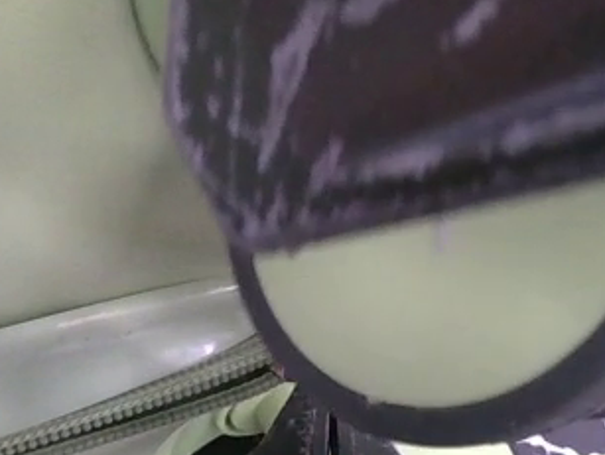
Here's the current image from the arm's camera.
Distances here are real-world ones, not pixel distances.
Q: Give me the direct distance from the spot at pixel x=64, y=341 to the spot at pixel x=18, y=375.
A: approximately 0.9 cm
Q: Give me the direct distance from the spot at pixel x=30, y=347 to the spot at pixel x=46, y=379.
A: approximately 0.6 cm
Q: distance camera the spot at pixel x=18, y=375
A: approximately 12.8 cm
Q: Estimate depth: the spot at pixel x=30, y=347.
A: approximately 12.9 cm
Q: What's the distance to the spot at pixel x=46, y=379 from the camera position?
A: approximately 13.0 cm
